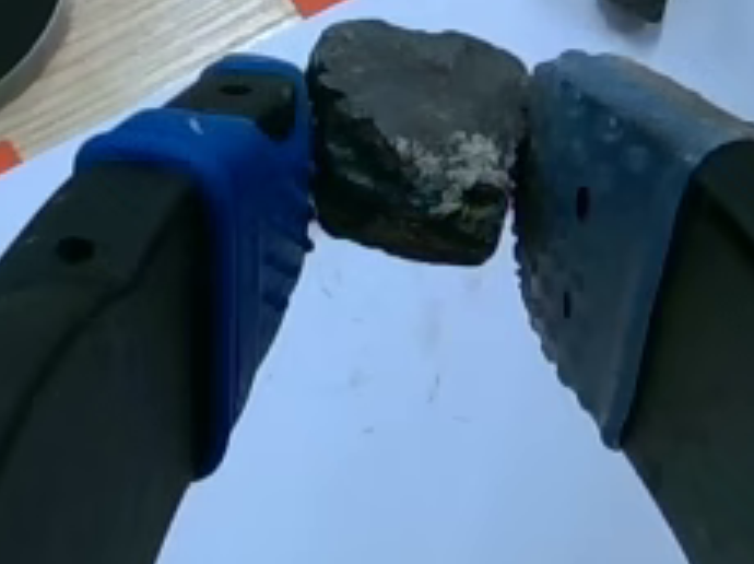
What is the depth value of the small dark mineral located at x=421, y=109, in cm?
13.8
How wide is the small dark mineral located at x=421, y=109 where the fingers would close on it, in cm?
2.1
